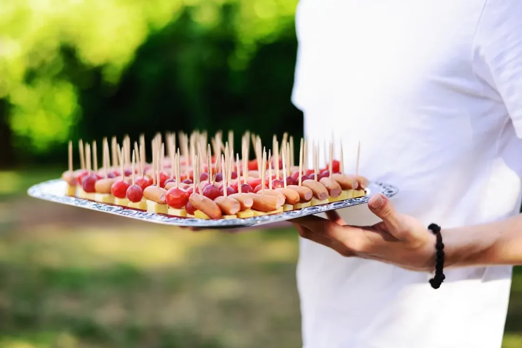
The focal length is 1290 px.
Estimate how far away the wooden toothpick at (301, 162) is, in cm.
138.2
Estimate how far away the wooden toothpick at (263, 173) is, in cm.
132.1
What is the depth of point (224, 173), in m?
1.309
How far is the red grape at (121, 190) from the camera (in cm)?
142.1
